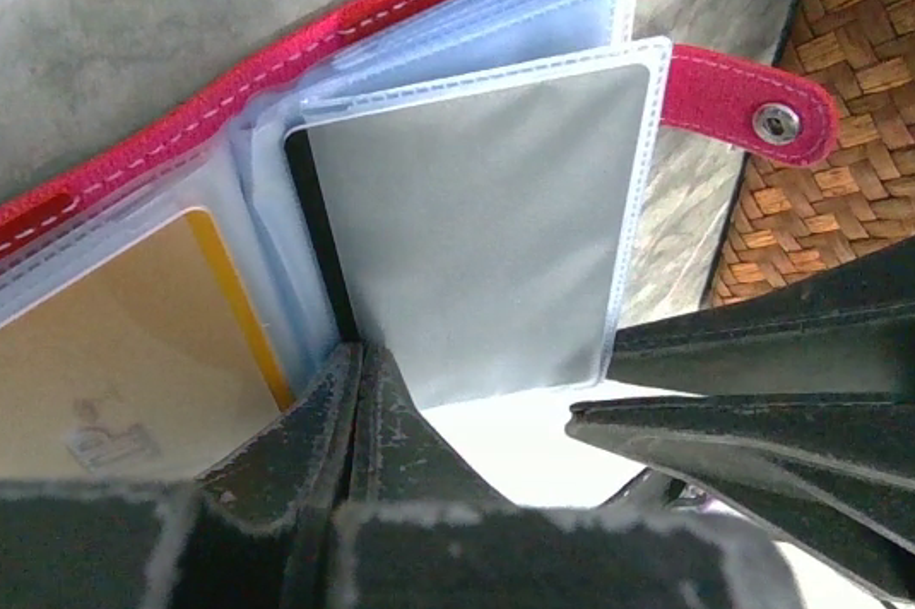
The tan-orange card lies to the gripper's left.
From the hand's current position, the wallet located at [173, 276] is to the left.
